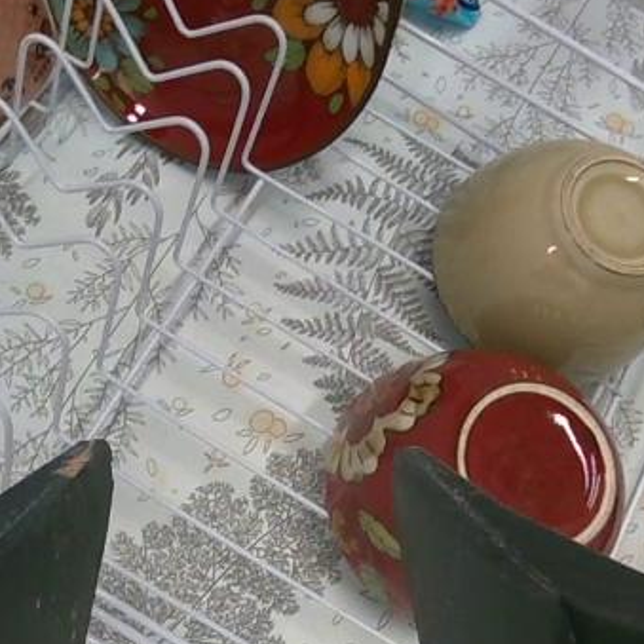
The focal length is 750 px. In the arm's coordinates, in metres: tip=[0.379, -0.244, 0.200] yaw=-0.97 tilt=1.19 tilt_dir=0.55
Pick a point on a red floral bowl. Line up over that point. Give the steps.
Red floral bowl: at (506, 420)
Spot straight below the gripper: (200, 540)
Gap right in the picture ≈ 0.099 m
Gap up in the picture ≈ 0.035 m
Picture right, in the arm's axes = (cos(yaw), sin(yaw)) = (cos(-0.97), sin(-0.97)) = (0.565, -0.825)
Picture up, in the arm's axes = (-sin(yaw), cos(yaw)) = (0.825, 0.565)
Move = gap right × picture right + gap up × picture up = 0.099 × (0.565, -0.825) + 0.035 × (0.825, 0.565) = (0.085, -0.062) m
Target = tip + move = (0.379, -0.244) + (0.085, -0.062) = (0.464, -0.306) m
Distance to move = √(0.085² + (-0.062)²) = 0.105 m
Already lined up (within 0.02 m)? 0.105 ≥ 0.02, so no
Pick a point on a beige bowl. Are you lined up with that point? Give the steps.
Beige bowl: at (561, 246)
Spot straight below the gripper: (200, 540)
Gap right in the picture ≈ 0.132 m
Gap up in the picture ≈ 0.107 m
Picture right, in the arm's axes = (cos(yaw), sin(yaw)) = (cos(-0.97), sin(-0.97)) = (0.565, -0.825)
Picture up, in the arm's axes = (-sin(yaw), cos(yaw)) = (0.825, 0.565)
Move = gap right × picture right + gap up × picture up = 0.132 × (0.565, -0.825) + 0.107 × (0.825, 0.565) = (0.163, -0.048) m
Target = tip + move = (0.379, -0.244) + (0.163, -0.048) = (0.542, -0.292) m
Distance to move = √(0.163² + (-0.048)²) = 0.170 m
Lined up (within 0.02 m)? 0.170 ≥ 0.02, so no
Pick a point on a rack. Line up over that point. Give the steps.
Rack: at (33, 331)
Spot straight below the gripper: (200, 540)
Gap right in the picture ≈ -0.078 m
Gap up in the picture ≈ 0.090 m
Picture right, in the arm's axes = (cos(yaw), sin(yaw)) = (cos(-0.97), sin(-0.97)) = (0.565, -0.825)
Picture up, in the arm's axes = (-sin(yaw), cos(yaw)) = (0.825, 0.565)
Move = gap right × picture right + gap up × picture up = -0.078 × (0.565, -0.825) + 0.090 × (0.825, 0.565) = (0.030, 0.115) m
Target = tip + move = (0.379, -0.244) + (0.030, 0.115) = (0.409, -0.129) m
Distance to move = √(0.030² + 0.115²) = 0.119 m
Already lined up (within 0.02 m)? 0.119 ≥ 0.02, so no
